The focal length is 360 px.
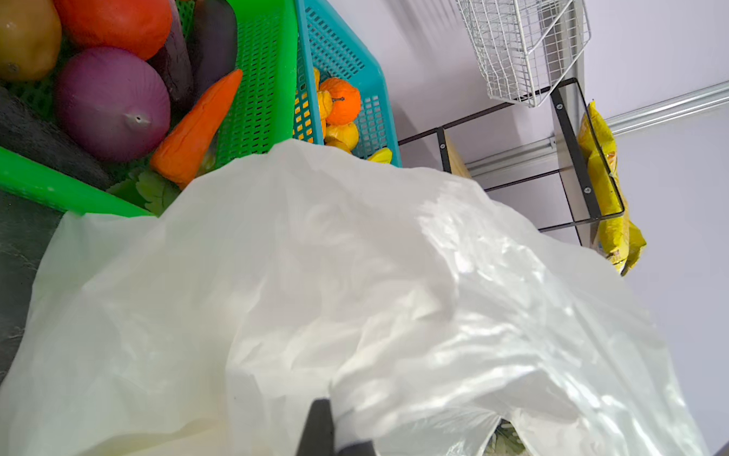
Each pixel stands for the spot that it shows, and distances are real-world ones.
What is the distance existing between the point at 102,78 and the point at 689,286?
38.52 inches

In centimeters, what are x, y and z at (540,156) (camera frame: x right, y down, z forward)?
(41.2, -16.1, 90.7)

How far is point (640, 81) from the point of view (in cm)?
75.7

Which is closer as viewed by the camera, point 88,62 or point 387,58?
point 88,62

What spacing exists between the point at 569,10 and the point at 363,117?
0.32 meters

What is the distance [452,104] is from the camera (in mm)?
752

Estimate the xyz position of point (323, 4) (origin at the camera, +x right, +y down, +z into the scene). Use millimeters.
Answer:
(-55, -276, 467)

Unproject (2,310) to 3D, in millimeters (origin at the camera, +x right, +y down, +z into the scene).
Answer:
(-218, 47, 199)

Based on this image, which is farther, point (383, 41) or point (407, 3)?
point (383, 41)

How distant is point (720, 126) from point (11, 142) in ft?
3.62

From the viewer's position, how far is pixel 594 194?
19.98 inches

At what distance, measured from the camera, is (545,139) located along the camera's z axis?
907mm

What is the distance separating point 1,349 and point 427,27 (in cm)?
60.6

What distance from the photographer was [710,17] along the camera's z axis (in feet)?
2.06

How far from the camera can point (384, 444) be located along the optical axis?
89mm

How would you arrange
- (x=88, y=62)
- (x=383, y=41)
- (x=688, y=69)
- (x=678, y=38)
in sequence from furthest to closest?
(x=688, y=69) → (x=678, y=38) → (x=383, y=41) → (x=88, y=62)

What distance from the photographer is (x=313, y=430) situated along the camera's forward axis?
0.262 feet

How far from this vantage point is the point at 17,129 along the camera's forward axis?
0.613 ft

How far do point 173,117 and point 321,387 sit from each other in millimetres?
292

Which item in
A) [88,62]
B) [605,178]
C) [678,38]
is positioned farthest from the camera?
[678,38]

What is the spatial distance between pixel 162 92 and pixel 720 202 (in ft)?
3.22

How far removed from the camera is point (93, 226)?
0.17 meters

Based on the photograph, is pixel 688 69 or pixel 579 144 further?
pixel 688 69
